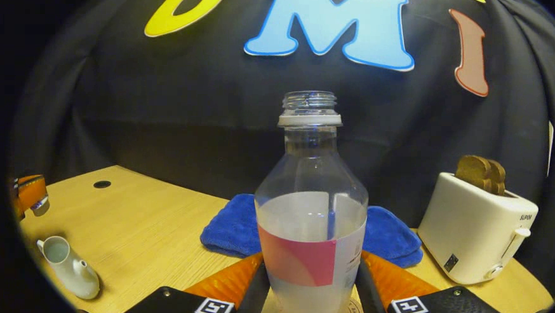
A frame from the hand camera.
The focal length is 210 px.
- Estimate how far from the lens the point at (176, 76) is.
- ~0.418 m
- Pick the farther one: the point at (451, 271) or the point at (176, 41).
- The point at (176, 41)
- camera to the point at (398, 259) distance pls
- ~0.222 m
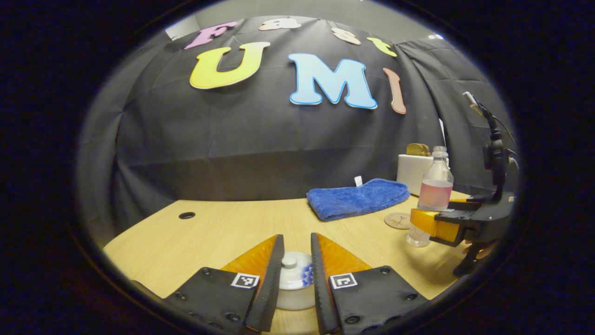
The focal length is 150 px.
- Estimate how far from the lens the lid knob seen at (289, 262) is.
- ~0.110 m
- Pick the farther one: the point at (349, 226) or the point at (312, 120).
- The point at (312, 120)
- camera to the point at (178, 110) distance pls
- ~0.413 m
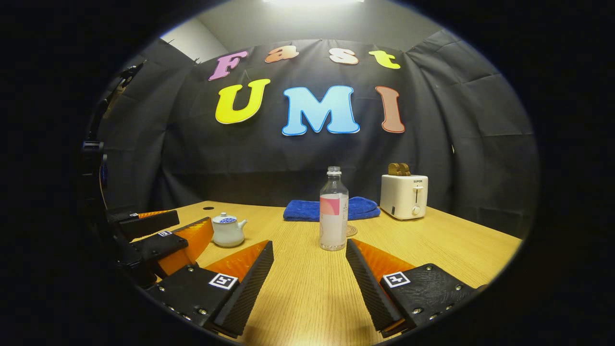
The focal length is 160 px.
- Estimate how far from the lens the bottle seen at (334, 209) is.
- ~0.278 m
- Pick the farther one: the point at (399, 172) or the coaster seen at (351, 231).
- The point at (399, 172)
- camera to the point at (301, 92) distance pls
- ~0.666 m
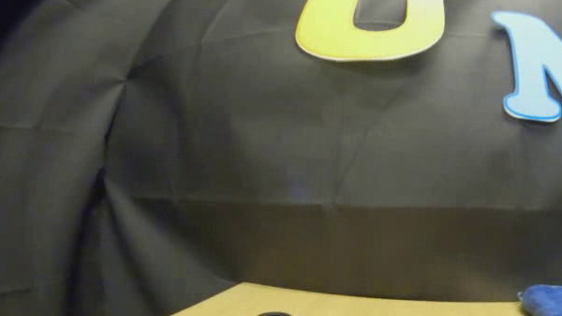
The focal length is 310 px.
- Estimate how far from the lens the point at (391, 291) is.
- ~0.465 m
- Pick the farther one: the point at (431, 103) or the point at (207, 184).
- The point at (207, 184)
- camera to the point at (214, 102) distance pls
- ~0.664 m
